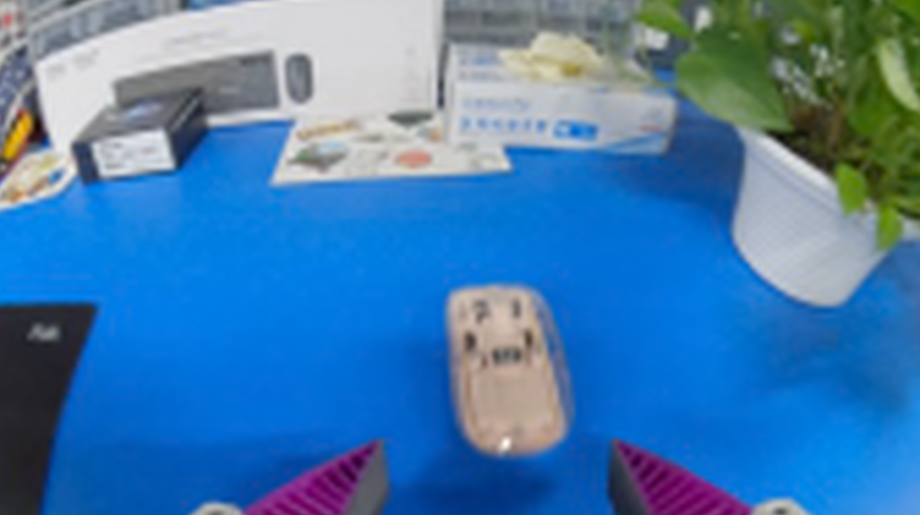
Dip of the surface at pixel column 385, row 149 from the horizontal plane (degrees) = 2
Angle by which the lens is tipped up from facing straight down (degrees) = 50
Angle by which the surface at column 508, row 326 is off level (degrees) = 1
